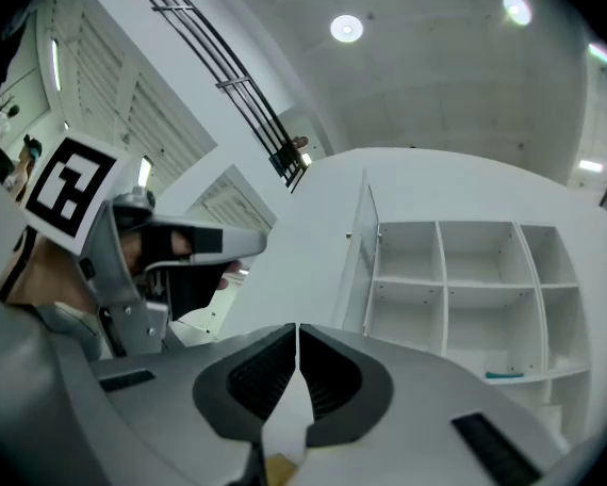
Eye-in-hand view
Prompt: Depth to the spot at (402, 242), please.
Response: approximately 2.7 ft

Prompt: Point to the cabinet door, then give the depth in feet.
Response: (368, 270), 1.8 ft

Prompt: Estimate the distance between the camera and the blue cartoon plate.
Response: The camera can't see the blue cartoon plate from here.

